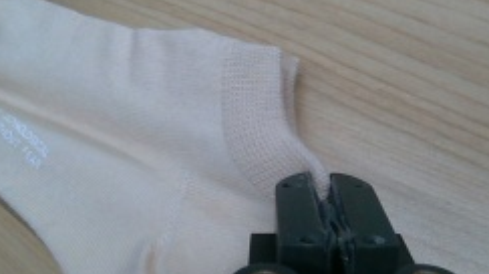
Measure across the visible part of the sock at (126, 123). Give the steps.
True span ~ 8.2 cm
Opposite edges: (25, 220), (218, 35)
Apparent span = sqrt((218 - 25)**2 + (220 - 35)**2) = 267 px
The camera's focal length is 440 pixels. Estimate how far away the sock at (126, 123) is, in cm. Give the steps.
Depth = focal length * true span / apparent span = 440 * 8.2 / 267 = 13.5 cm
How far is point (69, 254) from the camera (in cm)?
11.7
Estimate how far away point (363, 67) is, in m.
0.14
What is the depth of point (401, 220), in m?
0.12
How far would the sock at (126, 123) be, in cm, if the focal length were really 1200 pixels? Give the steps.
Depth = focal length * true span / apparent span = 1200 * 8.2 / 267 = 36.9 cm
